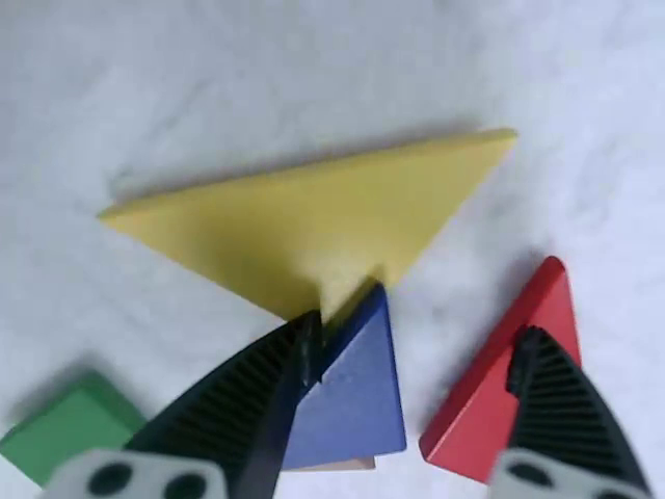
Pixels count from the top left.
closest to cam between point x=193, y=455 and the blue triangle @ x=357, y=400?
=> Should be point x=193, y=455.
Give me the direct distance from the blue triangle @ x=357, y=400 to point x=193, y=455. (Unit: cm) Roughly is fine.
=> I get 5 cm.
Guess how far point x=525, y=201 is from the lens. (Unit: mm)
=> 112 mm, roughly.
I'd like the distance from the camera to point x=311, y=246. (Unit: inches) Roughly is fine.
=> Maybe 4 in.
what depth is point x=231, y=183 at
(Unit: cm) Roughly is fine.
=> Point x=231, y=183 sits about 10 cm away.
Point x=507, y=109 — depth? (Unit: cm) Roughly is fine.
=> The depth is 10 cm.
